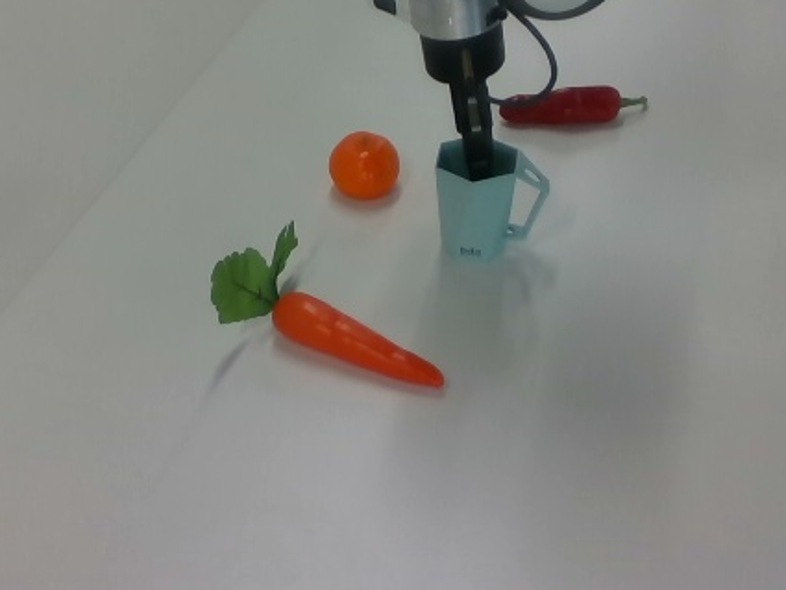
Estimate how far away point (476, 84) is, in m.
1.017
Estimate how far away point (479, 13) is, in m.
0.965
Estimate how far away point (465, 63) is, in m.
1.002
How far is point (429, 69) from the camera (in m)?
1.030
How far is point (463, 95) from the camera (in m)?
1.025
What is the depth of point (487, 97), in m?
1.047
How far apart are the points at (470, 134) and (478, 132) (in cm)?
0.7
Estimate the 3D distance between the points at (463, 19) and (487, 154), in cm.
14.5
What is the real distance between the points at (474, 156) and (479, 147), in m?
0.024
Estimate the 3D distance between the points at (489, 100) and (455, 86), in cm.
4.7
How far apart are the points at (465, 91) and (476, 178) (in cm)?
11.1
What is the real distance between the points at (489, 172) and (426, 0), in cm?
21.5
